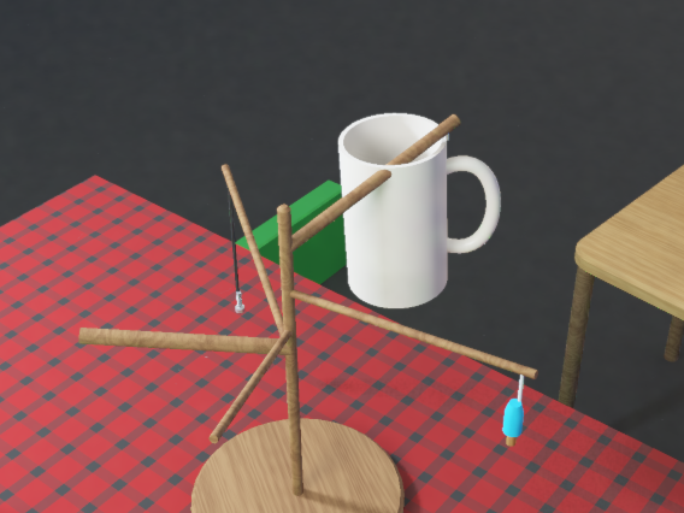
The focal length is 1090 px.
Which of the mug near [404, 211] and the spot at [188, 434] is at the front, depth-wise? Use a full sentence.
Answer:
From the camera's viewpoint, the closer of the mug near [404, 211] and the spot at [188, 434] is the mug near [404, 211].
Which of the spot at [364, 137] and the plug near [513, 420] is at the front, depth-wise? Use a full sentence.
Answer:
From the camera's viewpoint, the closer of the spot at [364, 137] and the plug near [513, 420] is the plug near [513, 420].
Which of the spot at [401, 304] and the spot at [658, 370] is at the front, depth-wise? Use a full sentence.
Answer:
From the camera's viewpoint, the closer of the spot at [401, 304] and the spot at [658, 370] is the spot at [401, 304].
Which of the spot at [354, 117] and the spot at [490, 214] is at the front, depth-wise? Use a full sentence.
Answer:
From the camera's viewpoint, the closer of the spot at [354, 117] and the spot at [490, 214] is the spot at [490, 214].
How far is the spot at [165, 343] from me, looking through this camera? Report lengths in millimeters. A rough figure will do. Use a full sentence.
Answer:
The distance between the lens and the spot at [165, 343] is 706 millimeters.
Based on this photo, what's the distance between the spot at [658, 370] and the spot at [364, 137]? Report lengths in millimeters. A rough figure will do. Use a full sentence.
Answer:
A straight line from the spot at [658, 370] to the spot at [364, 137] would be 1527 millimeters long.
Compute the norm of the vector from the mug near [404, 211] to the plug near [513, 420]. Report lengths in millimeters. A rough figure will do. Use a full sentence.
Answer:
The mug near [404, 211] and the plug near [513, 420] are 163 millimeters apart.
